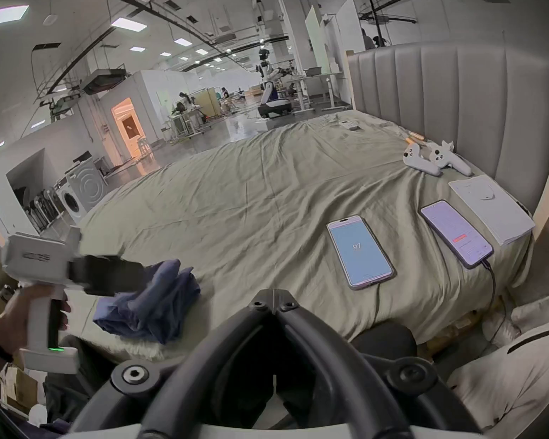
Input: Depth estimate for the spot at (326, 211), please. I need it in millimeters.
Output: Approx. 416 mm.
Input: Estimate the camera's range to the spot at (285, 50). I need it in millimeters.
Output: Approx. 5134 mm.
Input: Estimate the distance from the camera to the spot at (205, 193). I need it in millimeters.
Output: Approx. 641 mm.
